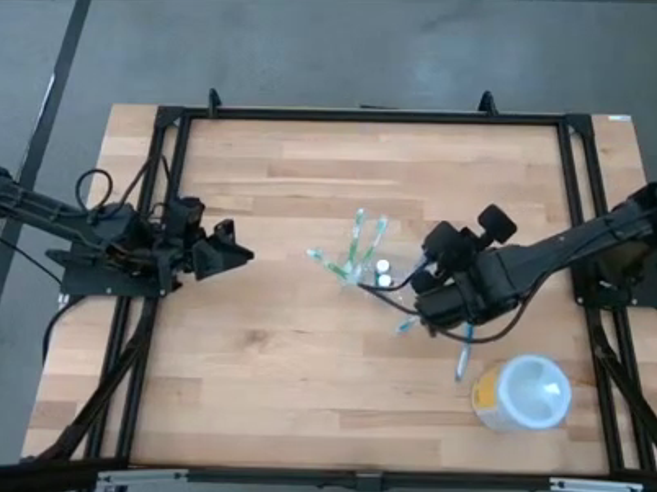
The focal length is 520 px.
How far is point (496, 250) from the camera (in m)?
0.666
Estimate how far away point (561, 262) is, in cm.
64.6
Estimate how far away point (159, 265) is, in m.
0.728
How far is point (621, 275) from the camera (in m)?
0.889
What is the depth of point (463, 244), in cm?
77.6
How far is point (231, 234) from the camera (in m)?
0.887
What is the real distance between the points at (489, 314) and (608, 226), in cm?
18.4
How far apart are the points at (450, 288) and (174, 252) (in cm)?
39.1
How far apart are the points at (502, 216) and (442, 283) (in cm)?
14.2
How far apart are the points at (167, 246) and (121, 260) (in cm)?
15.7
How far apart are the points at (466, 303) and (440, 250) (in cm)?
10.2
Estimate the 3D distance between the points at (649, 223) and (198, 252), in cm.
61.0
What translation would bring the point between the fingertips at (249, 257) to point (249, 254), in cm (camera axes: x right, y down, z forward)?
-0.2, -0.4, 0.9
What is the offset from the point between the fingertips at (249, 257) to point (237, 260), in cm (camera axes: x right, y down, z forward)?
-1.5, 0.4, -1.2
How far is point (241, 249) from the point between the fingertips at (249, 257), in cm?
2.3
